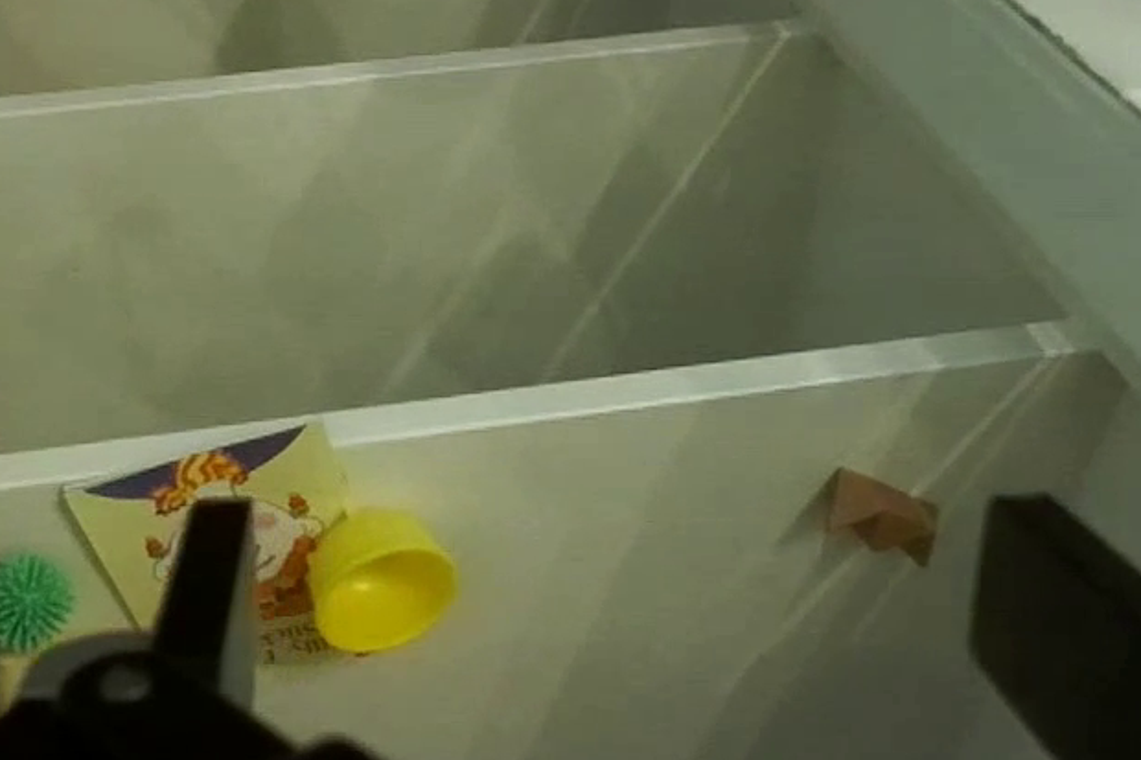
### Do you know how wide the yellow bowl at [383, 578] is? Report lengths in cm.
5.9 cm.

